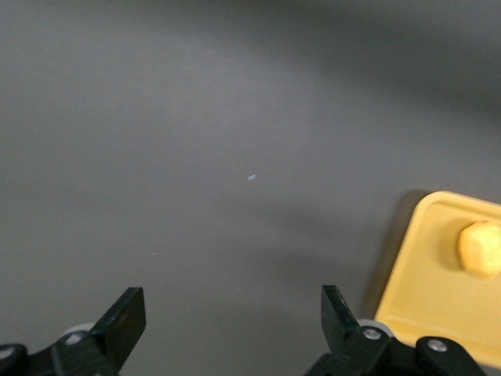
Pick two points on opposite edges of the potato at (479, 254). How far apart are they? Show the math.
True size ~ 8.8 cm
Opposite edges: (479, 222), (479, 276)
Size in the image = 276 - 222 = 54 px
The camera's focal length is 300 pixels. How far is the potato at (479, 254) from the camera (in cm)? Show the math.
Depth = focal length * true size / size in the image = 300 * 8.8 / 54 = 48.9 cm
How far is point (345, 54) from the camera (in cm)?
46.2
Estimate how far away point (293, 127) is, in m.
0.48
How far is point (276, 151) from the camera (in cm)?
49.3
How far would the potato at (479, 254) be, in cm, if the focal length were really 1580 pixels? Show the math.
Depth = focal length * true size / size in the image = 1580 * 8.8 / 54 = 257.5 cm
